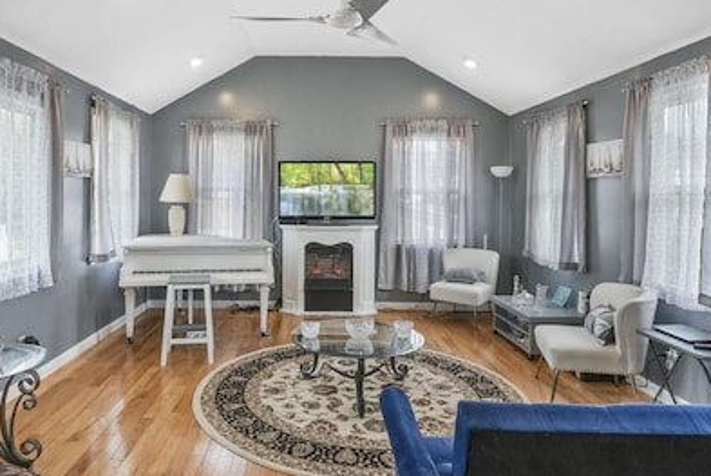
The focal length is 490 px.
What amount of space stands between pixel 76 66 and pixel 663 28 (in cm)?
458

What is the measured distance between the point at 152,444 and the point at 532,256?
14.8 ft

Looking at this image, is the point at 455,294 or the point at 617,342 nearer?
the point at 617,342

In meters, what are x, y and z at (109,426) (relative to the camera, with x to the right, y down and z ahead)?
(-1.58, 1.19, 3.01)

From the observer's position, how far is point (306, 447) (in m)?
2.88

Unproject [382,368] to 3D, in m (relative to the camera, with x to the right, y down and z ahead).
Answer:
(0.20, 1.08, 4.15)

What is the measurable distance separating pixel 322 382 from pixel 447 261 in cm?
281

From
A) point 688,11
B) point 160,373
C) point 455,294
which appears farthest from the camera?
point 455,294

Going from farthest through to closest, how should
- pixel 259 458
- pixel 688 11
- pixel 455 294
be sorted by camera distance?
pixel 455 294 → pixel 688 11 → pixel 259 458

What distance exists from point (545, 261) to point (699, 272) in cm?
207

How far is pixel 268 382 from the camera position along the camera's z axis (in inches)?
149

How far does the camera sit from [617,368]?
3582 millimetres

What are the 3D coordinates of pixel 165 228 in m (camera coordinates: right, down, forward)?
(-2.54, -0.12, 6.23)

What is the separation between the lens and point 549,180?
549 cm

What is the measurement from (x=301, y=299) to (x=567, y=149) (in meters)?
3.37

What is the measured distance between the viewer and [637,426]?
4.37ft

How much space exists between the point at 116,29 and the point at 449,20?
121 inches

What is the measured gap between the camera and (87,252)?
4402 millimetres

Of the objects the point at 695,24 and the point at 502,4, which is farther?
the point at 502,4

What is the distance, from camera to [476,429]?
1301mm

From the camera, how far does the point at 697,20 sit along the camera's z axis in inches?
132

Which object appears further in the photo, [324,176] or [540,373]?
[324,176]

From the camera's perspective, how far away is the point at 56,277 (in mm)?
3673
